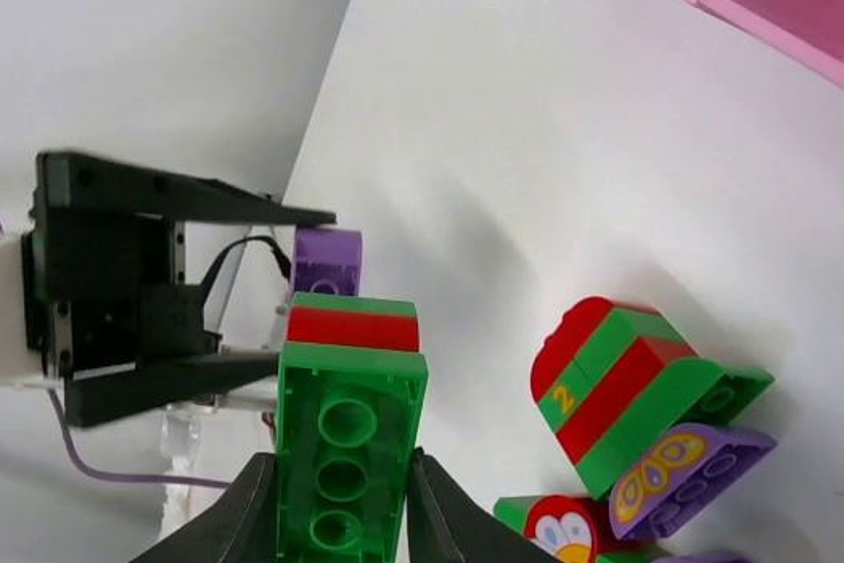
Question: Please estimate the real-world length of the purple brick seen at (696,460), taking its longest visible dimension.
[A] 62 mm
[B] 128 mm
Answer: A

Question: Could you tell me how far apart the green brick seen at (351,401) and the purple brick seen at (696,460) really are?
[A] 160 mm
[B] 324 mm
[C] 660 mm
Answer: A

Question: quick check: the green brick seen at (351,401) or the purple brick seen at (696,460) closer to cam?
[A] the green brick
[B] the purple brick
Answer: A

